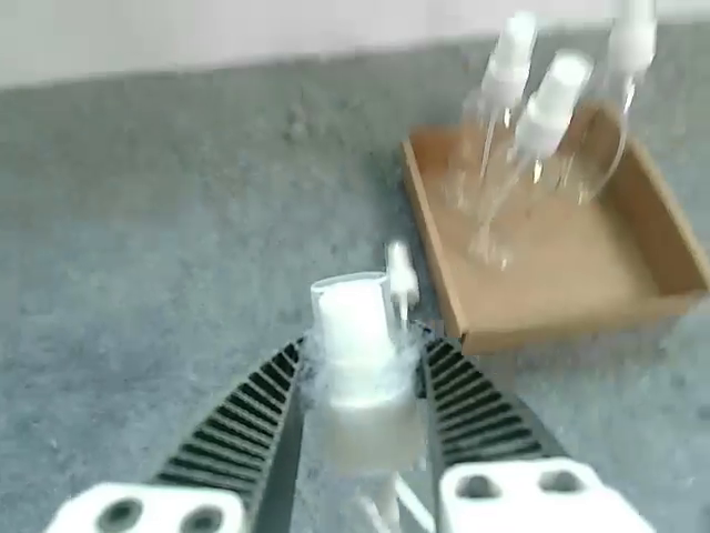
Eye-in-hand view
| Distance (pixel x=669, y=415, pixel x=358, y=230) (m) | 0.23 |
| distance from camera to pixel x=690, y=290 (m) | 0.30 |
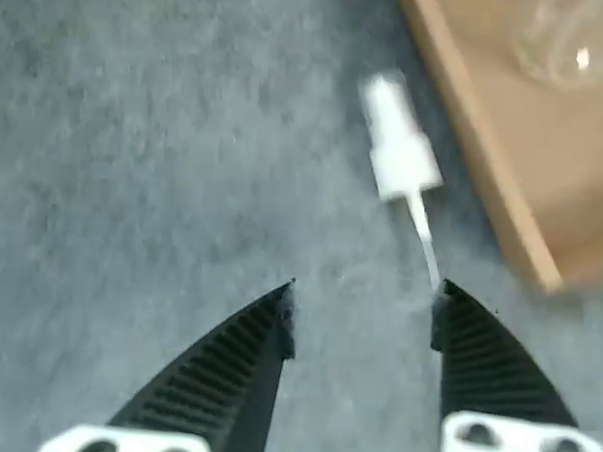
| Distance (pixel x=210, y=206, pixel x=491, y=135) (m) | 0.11 |
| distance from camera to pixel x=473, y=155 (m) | 0.15 |
